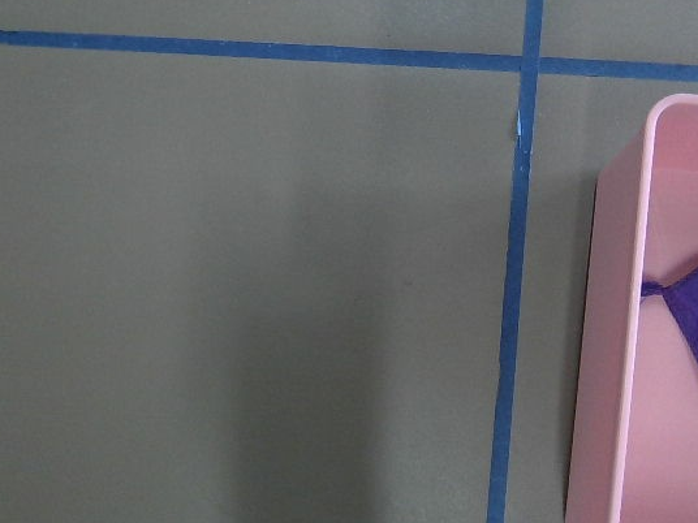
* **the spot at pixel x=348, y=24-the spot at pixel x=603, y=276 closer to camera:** the spot at pixel x=603, y=276
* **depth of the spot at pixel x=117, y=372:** 38 cm
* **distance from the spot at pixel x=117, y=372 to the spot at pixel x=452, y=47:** 29 cm
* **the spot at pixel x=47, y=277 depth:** 39 cm
